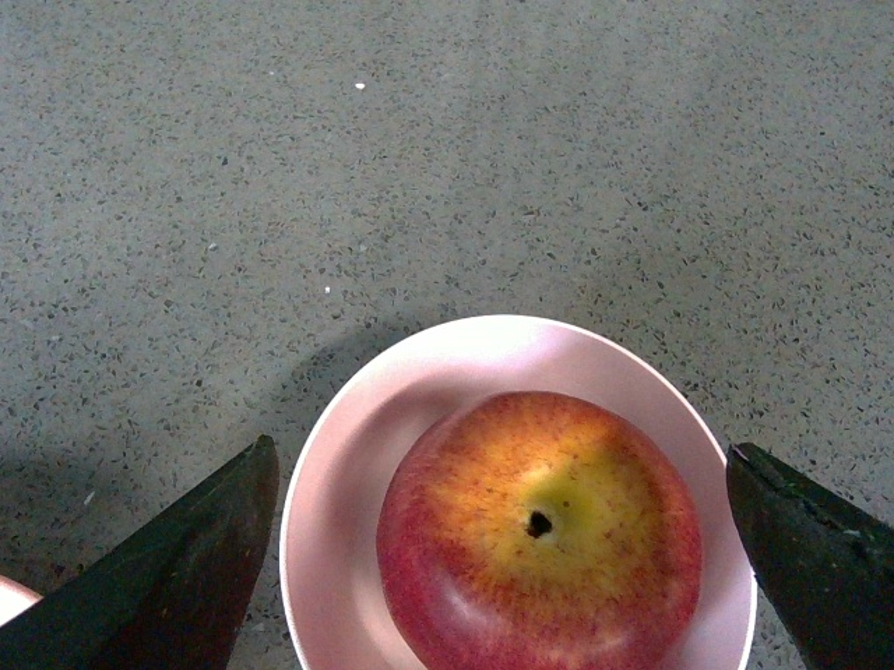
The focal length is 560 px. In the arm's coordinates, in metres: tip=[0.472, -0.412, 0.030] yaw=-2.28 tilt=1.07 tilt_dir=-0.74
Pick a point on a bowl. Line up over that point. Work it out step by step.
Bowl: at (461, 362)
Spot straight below the gripper: (483, 483)
Error right in the picture ≈ -0.001 m
Error up in the picture ≈ 0.045 m
Picture right, in the arm's axes = (cos(yaw), sin(yaw)) = (cos(-2.28), sin(-2.28)) = (-0.651, -0.759)
Picture up, in the arm's axes = (-sin(yaw), cos(yaw)) = (0.759, -0.651)
Move = error right × picture right + error up × picture up = -0.001 × (-0.651, -0.759) + 0.045 × (0.759, -0.651) = (0.035, -0.029) m
Goal = tip + move = (0.472, -0.412) + (0.035, -0.029) = (0.507, -0.441) m
Distance to move = √(0.035² + (-0.029)²) = 0.045 m
Lined up before moving (within 0.02 m)? 0.045 ≥ 0.02, so no
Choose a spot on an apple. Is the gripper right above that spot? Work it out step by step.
Apple: at (538, 538)
Spot straight below the gripper: (483, 483)
Error right in the picture ≈ 0.011 m
Error up in the picture ≈ -0.011 m
Picture right, in the arm's axes = (cos(yaw), sin(yaw)) = (cos(-2.28), sin(-2.28)) = (-0.651, -0.759)
Picture up, in the arm's axes = (-sin(yaw), cos(yaw)) = (0.759, -0.651)
Move = error right × picture right + error up × picture up = 0.011 × (-0.651, -0.759) + (-0.011) × (0.759, -0.651) = (-0.016, -0.001) m
Goal = tip + move = (0.472, -0.412) + (-0.016, -0.001) = (0.456, -0.413) m
Distance to move = √((-0.016)² + (-0.001)²) = 0.016 m
Lined up (within 0.02 m)? 0.016 < 0.02, so yes
